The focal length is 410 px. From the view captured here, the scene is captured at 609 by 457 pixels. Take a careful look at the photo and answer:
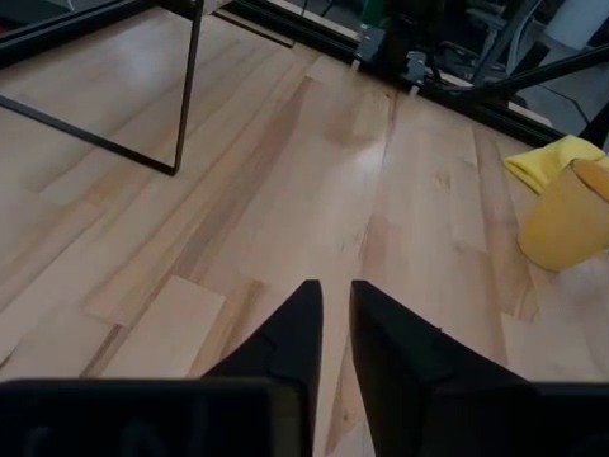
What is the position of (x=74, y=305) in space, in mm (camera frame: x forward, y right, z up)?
(257, -145, -49)

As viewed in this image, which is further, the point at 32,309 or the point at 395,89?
the point at 395,89

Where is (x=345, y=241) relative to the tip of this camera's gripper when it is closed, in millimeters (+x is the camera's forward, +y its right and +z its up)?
(273, 28, 8)

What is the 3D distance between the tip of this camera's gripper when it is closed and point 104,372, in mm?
189

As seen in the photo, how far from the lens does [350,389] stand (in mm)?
278

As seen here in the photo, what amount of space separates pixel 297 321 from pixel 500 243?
446 millimetres

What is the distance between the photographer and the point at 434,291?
1.221 feet

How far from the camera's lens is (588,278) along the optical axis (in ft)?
1.548

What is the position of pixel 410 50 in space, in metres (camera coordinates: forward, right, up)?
(0.673, 0.173, 0.292)

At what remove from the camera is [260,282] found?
317 millimetres

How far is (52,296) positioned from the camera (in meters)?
0.257

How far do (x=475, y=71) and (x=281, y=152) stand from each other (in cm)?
243.3

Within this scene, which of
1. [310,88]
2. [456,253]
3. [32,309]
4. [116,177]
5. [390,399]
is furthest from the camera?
[310,88]

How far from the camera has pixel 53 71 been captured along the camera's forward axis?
0.423 meters

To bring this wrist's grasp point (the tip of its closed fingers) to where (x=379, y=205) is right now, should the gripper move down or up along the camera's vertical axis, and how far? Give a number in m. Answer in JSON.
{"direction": "up", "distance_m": 0.045}

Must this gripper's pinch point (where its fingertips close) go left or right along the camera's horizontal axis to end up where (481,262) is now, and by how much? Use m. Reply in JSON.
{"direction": "right", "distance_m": 0.175}

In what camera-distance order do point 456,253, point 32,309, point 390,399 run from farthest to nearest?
point 456,253 → point 32,309 → point 390,399

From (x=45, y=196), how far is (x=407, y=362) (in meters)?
0.327

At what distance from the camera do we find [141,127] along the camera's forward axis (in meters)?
0.405

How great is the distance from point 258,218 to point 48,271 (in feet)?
0.539

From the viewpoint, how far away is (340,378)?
281mm

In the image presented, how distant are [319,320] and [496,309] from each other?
0.355 meters

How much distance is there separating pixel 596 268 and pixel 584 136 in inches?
11.25

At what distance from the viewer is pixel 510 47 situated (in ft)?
7.853

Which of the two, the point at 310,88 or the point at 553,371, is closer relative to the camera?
the point at 553,371

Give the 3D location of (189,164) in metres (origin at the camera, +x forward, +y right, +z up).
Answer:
(0.388, -0.108, 0.060)

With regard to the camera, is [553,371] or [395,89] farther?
[395,89]
